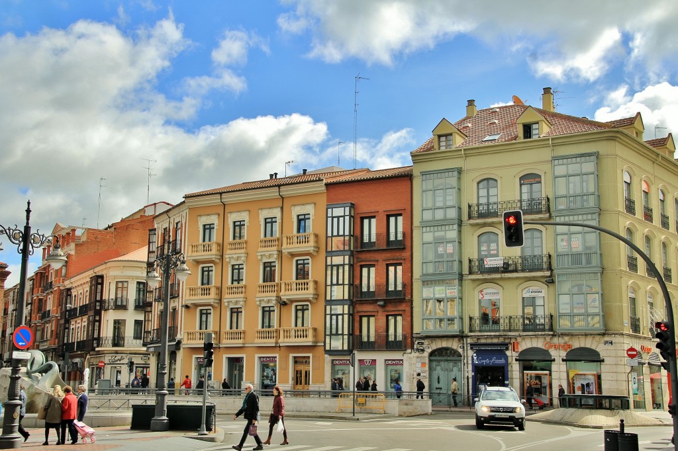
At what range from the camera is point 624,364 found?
133ft

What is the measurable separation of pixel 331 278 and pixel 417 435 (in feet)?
77.2

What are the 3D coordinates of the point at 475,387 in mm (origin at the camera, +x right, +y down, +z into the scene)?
(7364, 8798, 43531)

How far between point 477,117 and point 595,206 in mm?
11773

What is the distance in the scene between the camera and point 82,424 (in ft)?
69.9

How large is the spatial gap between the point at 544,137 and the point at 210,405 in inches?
1038

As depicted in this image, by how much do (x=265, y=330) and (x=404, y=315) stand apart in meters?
9.11

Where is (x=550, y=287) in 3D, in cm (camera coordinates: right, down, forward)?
(1124, 332, 4272)

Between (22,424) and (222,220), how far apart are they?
29.6 m

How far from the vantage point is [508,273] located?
4372 centimetres

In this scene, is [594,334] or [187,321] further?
[187,321]

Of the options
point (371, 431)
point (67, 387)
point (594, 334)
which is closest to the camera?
point (67, 387)

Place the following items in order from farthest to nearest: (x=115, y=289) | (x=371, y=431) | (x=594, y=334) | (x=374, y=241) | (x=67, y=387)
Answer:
(x=115, y=289), (x=374, y=241), (x=594, y=334), (x=371, y=431), (x=67, y=387)

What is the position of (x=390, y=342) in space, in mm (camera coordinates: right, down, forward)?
(2973, 6808, 46594)

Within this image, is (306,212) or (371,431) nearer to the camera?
(371,431)

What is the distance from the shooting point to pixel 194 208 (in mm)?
55062

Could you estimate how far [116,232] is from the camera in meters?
75.2

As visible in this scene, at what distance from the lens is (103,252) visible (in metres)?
74.9

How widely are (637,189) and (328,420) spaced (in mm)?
22749

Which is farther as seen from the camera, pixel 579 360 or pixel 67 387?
pixel 579 360

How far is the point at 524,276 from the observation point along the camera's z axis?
1705 inches

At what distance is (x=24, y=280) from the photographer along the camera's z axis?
66.7 feet

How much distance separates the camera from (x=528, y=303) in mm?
43406
